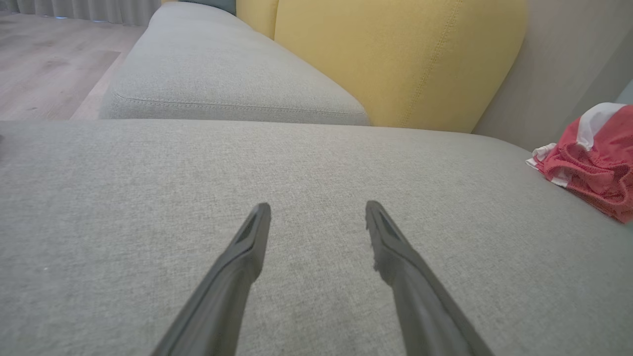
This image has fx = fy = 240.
<question>what depth is pixel (158, 250) at</question>
<answer>about 12.6 centimeters</answer>
<question>please estimate depth for pixel (544, 182)</question>
<answer>about 34.6 centimeters</answer>
<question>Pixel (494, 14) vs pixel (162, 126): how much deeper into the scene is the first?</question>
<answer>about 23.6 centimeters</answer>
<question>Along the viewing direction, how far away is pixel (247, 40)?</question>
<answer>about 82.2 centimeters</answer>
<question>What's the depth of pixel (441, 202) in this frame?</question>
<answer>about 22.1 centimeters</answer>
<question>Is the camera more than 10 centimeters away from pixel (471, 298)? True or false?</question>
<answer>true</answer>
<question>Length of the straight line joining pixel (494, 14) and pixel (471, 298)?</question>
<answer>about 62.0 centimeters</answer>
